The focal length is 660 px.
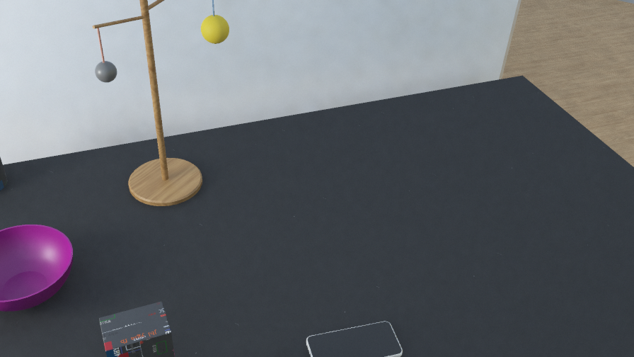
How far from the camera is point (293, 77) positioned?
1678 mm

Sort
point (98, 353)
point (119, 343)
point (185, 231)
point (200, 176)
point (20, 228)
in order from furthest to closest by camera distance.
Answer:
point (200, 176) > point (185, 231) > point (20, 228) > point (98, 353) > point (119, 343)

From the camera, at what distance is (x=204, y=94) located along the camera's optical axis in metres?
1.613

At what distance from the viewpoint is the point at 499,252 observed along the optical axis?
4.171 ft

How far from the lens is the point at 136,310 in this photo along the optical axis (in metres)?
0.910

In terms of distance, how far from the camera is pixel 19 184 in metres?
1.363

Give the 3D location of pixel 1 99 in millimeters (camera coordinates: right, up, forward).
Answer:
(-681, 170, 1436)

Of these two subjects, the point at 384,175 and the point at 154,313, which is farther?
the point at 384,175

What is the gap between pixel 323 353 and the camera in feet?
3.476

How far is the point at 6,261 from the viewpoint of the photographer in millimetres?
1171

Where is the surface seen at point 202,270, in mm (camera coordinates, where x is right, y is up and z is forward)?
(-208, -165, 1200)

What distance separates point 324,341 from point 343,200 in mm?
369

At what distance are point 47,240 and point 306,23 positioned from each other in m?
0.783

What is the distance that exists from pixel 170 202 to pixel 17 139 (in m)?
0.447

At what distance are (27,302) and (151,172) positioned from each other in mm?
411

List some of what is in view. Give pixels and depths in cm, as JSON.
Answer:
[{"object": "bowl", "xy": [32, 265], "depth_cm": 118.1}, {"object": "ball", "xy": [105, 71], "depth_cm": 110.6}, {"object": "phone", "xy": [356, 342], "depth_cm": 108.0}]

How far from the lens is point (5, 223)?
4.172ft

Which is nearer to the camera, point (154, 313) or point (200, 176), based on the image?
point (154, 313)
